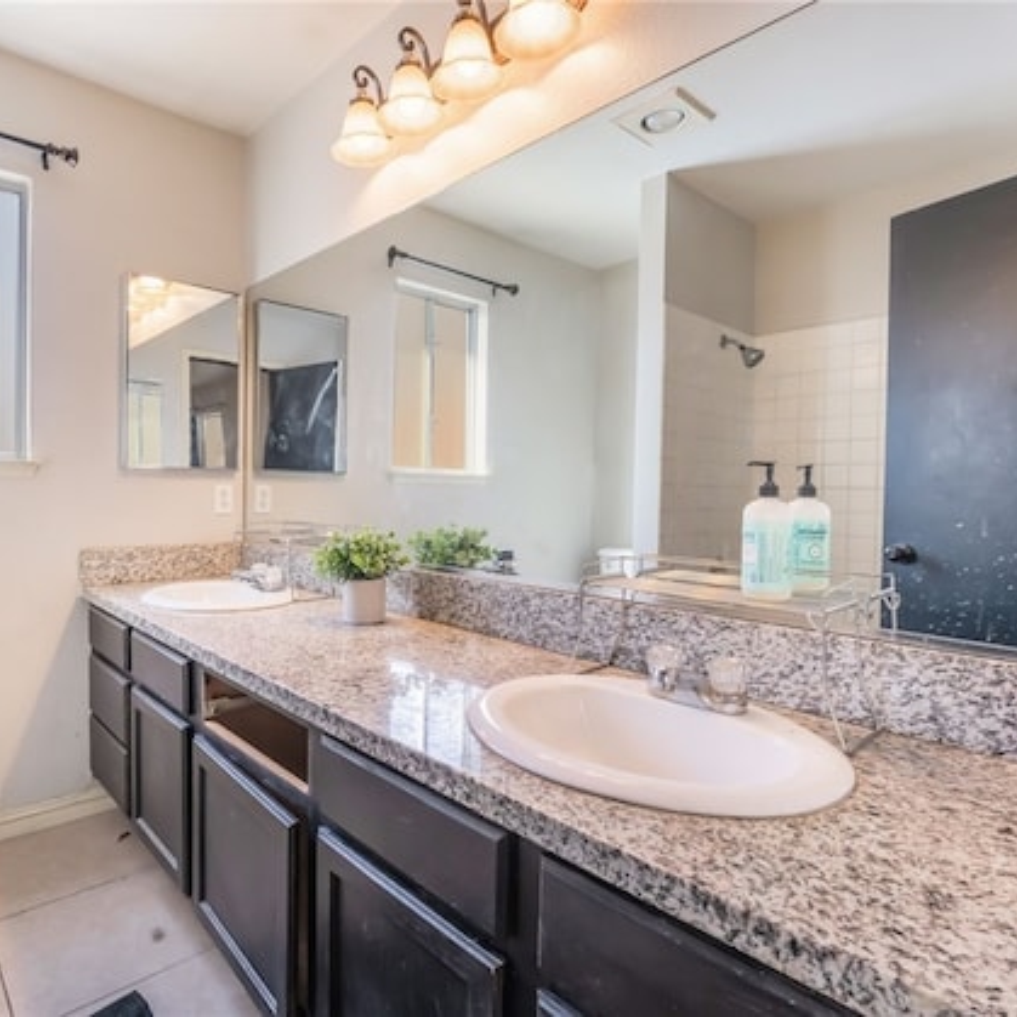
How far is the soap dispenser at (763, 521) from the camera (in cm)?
111.0
